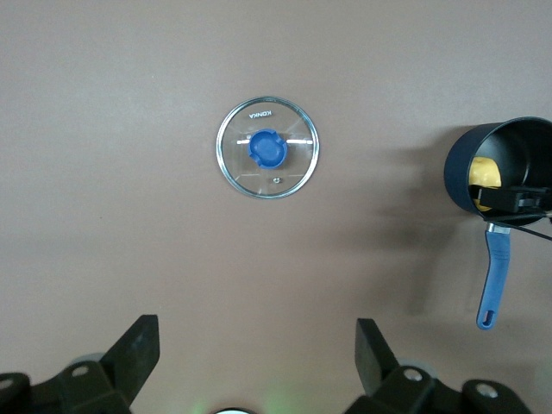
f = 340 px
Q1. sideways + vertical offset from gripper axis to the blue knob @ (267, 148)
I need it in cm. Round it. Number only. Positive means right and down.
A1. [-1, -13]

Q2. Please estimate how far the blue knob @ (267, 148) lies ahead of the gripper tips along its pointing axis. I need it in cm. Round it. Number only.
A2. 37

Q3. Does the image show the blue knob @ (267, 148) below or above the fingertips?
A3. above

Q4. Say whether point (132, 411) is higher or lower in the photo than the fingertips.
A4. lower

